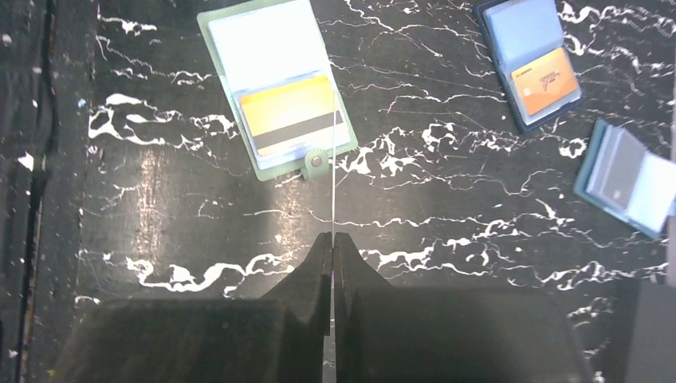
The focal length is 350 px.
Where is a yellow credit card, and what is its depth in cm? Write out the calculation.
Location: (545, 81)
Edges: (534, 60), (555, 101)
Size in the image = √((555 - 534)² + (101 - 60)²) = 46 px
True size ≈ 5.4 cm
Depth = focal length · true size / size in the image = 350 · 5.4 / 46 = 41.1 cm
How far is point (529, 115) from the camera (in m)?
0.396
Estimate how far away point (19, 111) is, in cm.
27.3
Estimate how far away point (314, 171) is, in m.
0.306
